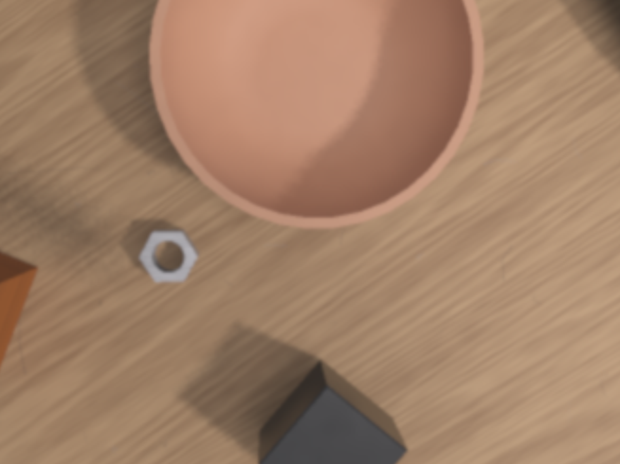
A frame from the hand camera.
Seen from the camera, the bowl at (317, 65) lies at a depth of 24.8 centimeters.
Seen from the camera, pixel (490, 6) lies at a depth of 25.3 centimeters.
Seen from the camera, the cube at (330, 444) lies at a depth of 22.9 centimeters.
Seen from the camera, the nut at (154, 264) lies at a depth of 24.8 centimeters.
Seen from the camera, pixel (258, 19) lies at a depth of 24.6 centimeters.
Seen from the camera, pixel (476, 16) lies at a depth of 22.2 centimeters.
